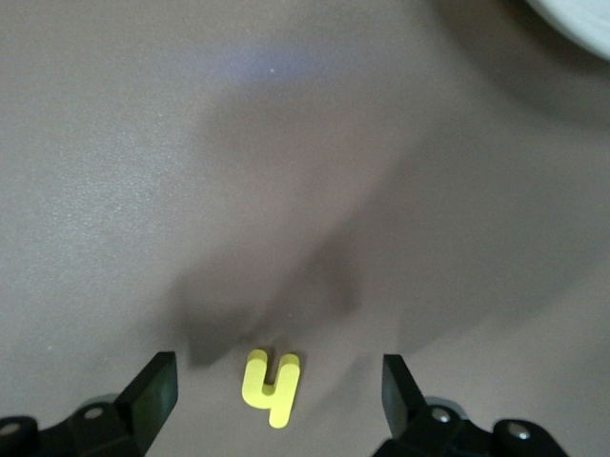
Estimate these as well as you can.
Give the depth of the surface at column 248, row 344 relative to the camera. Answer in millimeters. 160 mm
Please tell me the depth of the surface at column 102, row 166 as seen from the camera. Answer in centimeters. 13.9 cm
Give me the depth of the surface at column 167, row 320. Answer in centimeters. 15.5 cm
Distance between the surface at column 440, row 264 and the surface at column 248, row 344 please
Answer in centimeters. 9.0 cm
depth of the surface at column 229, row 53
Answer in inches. 5.2 in
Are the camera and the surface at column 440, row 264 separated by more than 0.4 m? no
